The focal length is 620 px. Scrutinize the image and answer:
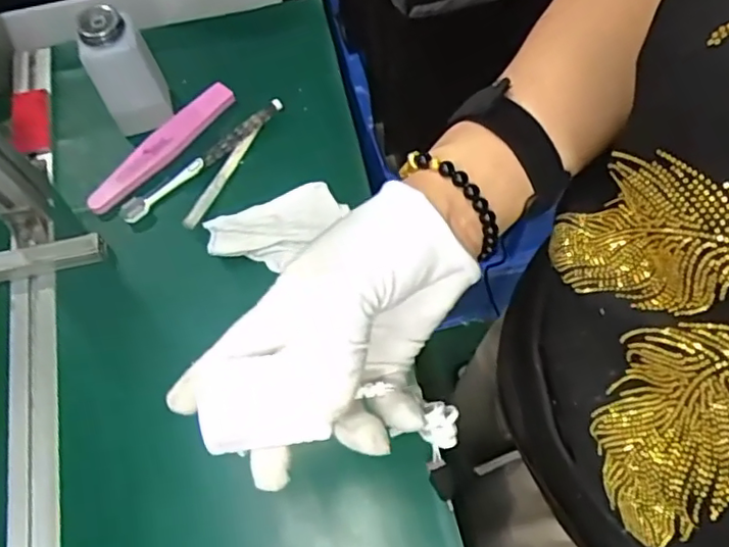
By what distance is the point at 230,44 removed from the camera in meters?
0.65

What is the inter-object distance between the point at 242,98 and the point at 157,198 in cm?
13.2

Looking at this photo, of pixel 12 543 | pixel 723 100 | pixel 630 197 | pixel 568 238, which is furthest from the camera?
pixel 12 543

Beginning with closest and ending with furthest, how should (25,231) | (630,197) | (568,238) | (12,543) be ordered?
(630,197), (568,238), (12,543), (25,231)

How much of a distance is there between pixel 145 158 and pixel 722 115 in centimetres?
52.0

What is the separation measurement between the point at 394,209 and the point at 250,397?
0.360 ft

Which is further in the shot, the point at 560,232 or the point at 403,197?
the point at 560,232

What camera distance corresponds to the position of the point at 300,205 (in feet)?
1.87

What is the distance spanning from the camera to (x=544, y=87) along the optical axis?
0.32 m

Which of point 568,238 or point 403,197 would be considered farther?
point 568,238

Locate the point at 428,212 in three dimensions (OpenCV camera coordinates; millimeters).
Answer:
(29, -27, 281)

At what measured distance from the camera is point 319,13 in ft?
2.20

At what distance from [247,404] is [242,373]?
0.048 ft

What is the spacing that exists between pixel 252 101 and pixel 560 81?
371 mm

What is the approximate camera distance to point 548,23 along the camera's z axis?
1.112 feet

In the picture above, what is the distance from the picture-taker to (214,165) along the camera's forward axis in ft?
1.93

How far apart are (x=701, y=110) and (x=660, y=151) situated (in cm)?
2.1

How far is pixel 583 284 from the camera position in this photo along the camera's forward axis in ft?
0.92

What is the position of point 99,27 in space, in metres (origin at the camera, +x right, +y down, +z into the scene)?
(-0.223, -0.207, 0.522)

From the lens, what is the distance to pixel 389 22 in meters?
0.85

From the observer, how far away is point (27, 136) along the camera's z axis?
637 mm

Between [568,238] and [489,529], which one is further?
[489,529]

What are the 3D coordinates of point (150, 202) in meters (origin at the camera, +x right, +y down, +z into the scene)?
(-0.199, -0.066, 0.579)
